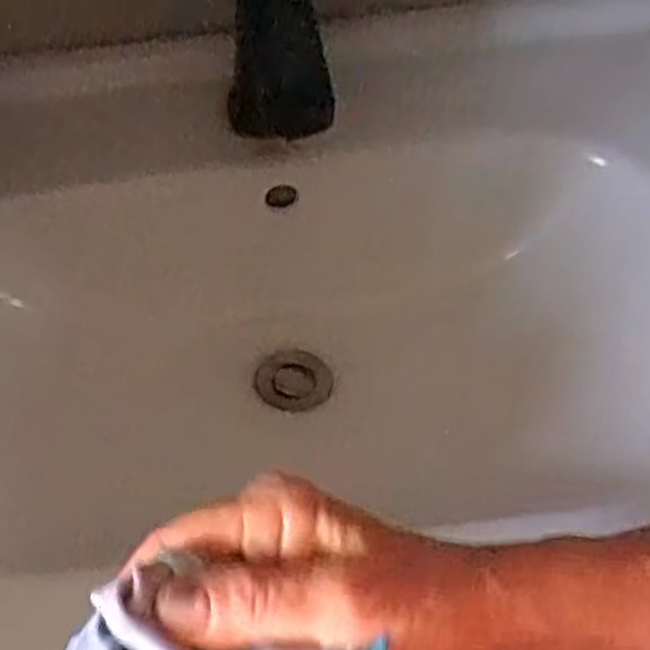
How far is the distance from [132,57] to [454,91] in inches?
9.47

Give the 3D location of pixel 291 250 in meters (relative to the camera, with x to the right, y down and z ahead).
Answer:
(-0.029, -0.055, 0.696)

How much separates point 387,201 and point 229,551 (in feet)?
1.51

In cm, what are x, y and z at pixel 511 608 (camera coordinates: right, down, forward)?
(6.0, 9.3, 28.3)

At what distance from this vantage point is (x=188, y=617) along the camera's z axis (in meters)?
0.23

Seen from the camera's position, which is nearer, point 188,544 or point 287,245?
point 188,544

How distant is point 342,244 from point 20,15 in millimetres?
284

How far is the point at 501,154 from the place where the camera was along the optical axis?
688 mm

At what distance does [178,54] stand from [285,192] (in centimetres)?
12.3

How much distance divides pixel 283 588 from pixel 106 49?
52.7cm

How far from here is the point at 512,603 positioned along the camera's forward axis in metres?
0.28

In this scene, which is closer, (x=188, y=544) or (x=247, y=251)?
(x=188, y=544)

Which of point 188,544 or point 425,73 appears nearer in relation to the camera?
point 188,544

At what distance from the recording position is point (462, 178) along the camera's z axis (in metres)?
0.68

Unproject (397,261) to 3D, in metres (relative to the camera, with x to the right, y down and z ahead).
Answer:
(0.052, -0.045, 0.705)

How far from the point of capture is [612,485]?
0.56m

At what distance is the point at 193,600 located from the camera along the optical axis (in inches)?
9.22

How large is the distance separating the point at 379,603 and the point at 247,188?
0.45 metres

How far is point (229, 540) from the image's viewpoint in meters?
0.26

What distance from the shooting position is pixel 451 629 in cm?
26.6

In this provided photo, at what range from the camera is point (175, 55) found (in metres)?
0.66
